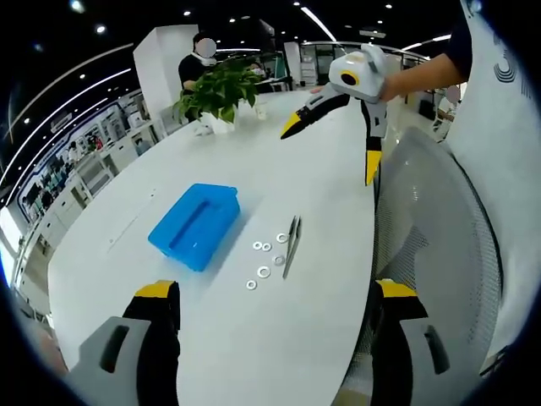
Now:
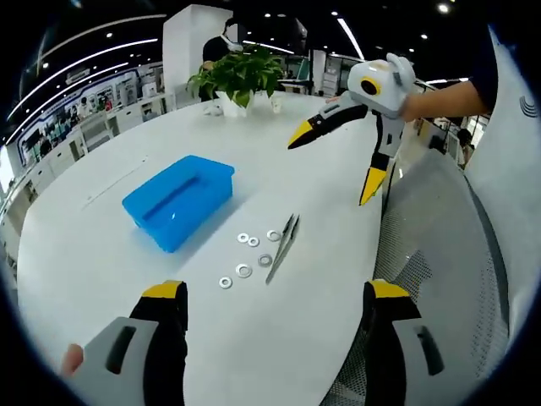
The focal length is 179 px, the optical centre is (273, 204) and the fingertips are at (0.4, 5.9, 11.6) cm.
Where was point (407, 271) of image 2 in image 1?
[406, 244]
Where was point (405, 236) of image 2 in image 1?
[400, 211]
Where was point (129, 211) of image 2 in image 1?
[156, 244]
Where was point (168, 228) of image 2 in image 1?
[194, 251]
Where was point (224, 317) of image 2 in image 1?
[255, 313]
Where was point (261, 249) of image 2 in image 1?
[274, 252]
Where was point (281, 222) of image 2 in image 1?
[286, 226]
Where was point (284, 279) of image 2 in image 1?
[298, 273]
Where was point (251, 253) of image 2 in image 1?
[267, 256]
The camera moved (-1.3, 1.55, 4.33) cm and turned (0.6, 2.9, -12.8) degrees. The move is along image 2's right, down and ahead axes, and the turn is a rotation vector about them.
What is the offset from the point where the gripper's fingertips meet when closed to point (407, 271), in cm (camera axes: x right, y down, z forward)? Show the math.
Match in image 1: (406, 244)
Lens distortion: too large to triangulate
Estimated depth ≈ 19.2 cm
Right of the camera ≈ 19.7 cm
Down from the camera ≈ 9.9 cm
From the fingertips = (right, down, depth) - fingertips = (19.7, 9.9, 19.2) - (0.4, 5.9, 11.6) = (19.3, 4.0, 7.6) cm
Is that point where the fingertips would close? no
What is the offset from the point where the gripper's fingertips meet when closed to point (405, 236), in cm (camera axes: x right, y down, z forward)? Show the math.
Match in image 1: (400, 211)
Lens distortion: too large to triangulate
Estimated depth ≈ 24.5 cm
Right of the camera ≈ 23.0 cm
Down from the camera ≈ 5.6 cm
From the fingertips = (right, down, depth) - fingertips = (23.0, 5.6, 24.5) - (0.4, 5.9, 11.6) = (22.6, -0.3, 12.9) cm
Is that point where the fingertips would close? no
